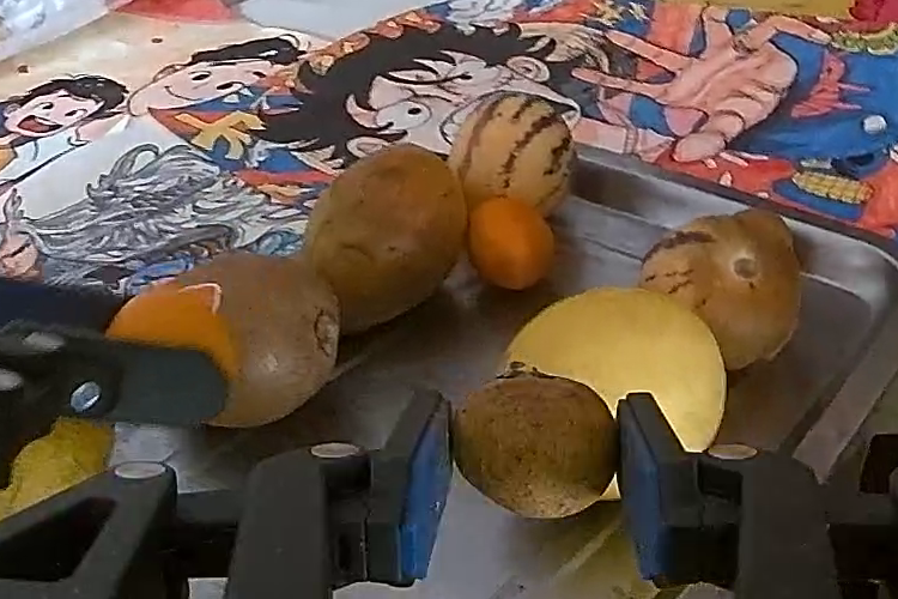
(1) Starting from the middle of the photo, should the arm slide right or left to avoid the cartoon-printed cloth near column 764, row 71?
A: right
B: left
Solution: B
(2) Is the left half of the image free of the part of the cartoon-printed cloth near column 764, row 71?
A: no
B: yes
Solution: B
